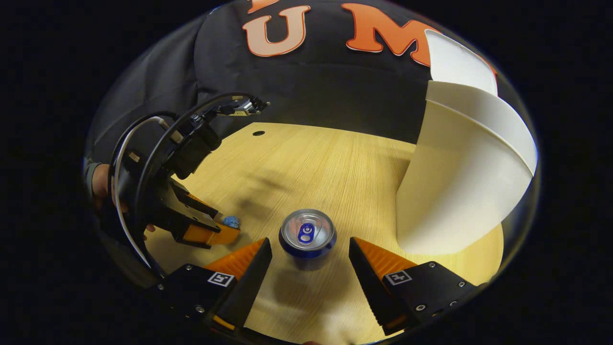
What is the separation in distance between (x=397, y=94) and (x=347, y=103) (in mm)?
196

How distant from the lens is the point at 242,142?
0.540 metres

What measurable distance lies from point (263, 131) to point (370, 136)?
1.475 ft

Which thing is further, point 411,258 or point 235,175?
point 235,175

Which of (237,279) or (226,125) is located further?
(226,125)

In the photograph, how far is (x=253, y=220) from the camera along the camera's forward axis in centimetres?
26.8

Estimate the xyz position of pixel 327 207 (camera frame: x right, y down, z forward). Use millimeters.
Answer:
(40, 67, 295)

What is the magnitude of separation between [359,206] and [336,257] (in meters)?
0.129

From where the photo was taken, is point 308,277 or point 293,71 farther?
point 293,71

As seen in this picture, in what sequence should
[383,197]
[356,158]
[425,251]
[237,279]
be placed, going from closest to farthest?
[237,279] → [425,251] → [383,197] → [356,158]

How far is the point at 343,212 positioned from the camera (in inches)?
11.16

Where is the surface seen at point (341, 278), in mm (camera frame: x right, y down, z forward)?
(51, 170, 178)

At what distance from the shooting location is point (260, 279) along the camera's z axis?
99 millimetres

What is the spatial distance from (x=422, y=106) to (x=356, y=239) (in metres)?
0.558

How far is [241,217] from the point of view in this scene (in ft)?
0.891

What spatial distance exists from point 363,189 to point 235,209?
0.282 metres

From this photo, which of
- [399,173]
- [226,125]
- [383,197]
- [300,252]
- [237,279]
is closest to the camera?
[237,279]

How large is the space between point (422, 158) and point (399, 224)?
0.139 m

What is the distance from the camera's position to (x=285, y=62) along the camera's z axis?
1.369ft

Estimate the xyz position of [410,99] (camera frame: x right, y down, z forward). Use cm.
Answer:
(35.7, -30.7, 37.7)

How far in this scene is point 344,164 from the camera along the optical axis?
413 mm

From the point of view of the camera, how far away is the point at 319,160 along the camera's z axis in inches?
16.86

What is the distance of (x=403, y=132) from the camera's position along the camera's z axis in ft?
1.633
